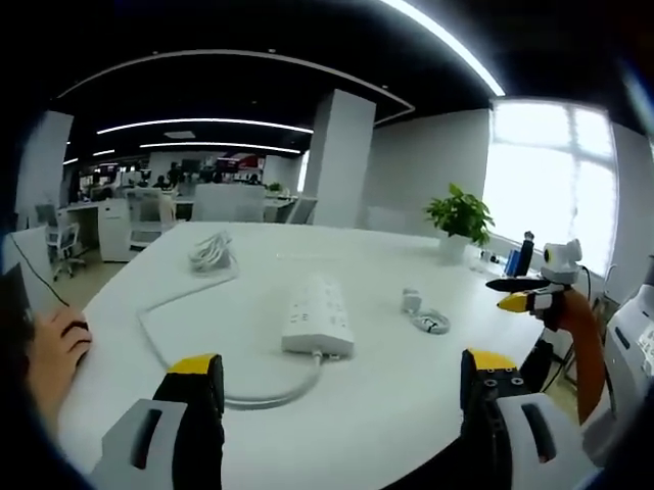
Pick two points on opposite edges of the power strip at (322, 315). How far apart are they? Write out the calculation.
True size ≈ 9.0 cm
Endpoints: (288, 310), (348, 319)
Size in the image = sqrt((348 - 288)^2 + (319 - 310)^2) = 61 px
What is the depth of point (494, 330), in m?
0.357
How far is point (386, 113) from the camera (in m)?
3.126
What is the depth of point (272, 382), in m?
0.204
